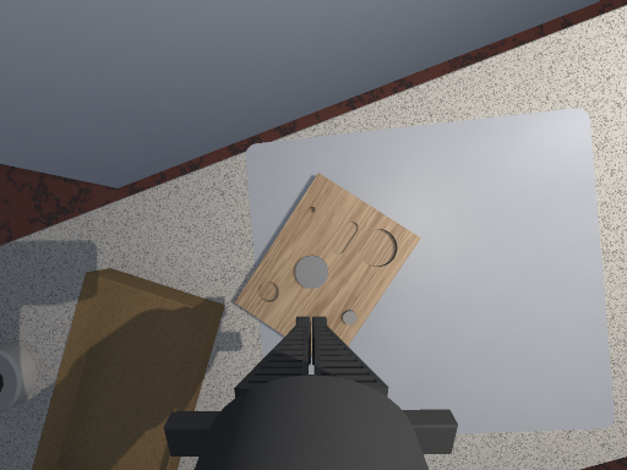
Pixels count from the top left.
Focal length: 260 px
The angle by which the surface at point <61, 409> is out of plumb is 0 deg.
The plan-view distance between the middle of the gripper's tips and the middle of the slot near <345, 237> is 0.053 m.
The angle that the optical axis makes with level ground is 86 deg.
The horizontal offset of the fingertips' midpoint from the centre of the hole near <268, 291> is 0.071 m.
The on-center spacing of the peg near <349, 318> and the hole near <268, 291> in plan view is 0.104 m.
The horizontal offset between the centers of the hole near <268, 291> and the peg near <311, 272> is 0.060 m.
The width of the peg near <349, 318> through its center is 0.016 m.
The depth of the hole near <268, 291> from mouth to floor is 0.010 m.
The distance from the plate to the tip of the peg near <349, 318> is 0.007 m.
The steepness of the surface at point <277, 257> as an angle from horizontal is 0 deg.
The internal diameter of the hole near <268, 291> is 0.026 m.
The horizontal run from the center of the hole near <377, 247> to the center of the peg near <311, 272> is 0.085 m.
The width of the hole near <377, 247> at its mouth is 0.046 m.
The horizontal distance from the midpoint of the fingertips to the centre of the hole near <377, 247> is 0.074 m.
